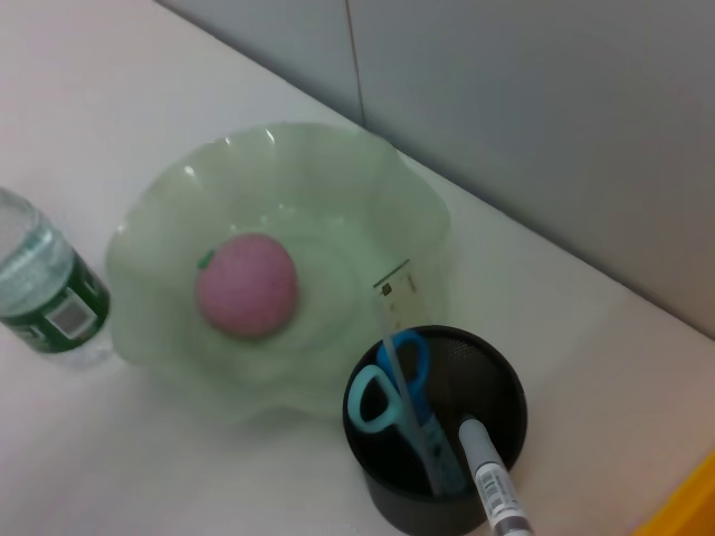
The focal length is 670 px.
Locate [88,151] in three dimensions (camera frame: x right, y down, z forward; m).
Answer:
(-0.223, -0.096, 0.552)

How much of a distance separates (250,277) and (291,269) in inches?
1.15

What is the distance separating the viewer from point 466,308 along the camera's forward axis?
0.447m

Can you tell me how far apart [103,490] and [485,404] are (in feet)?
0.771

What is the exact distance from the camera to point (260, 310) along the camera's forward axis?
0.413 metres

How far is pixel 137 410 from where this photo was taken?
1.412 ft

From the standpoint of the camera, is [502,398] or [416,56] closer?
[502,398]

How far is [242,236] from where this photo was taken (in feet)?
1.400

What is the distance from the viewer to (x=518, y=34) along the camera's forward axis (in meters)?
0.369

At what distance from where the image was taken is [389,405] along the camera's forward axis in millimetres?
325

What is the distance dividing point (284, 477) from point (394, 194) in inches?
7.50

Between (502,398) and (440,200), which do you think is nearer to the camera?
(502,398)

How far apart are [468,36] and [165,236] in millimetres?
232

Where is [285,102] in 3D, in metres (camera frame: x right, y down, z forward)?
(-0.066, -0.139, 0.561)

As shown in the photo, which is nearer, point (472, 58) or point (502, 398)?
point (502, 398)

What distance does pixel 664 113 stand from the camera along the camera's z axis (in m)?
0.338

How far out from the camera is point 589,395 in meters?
0.410
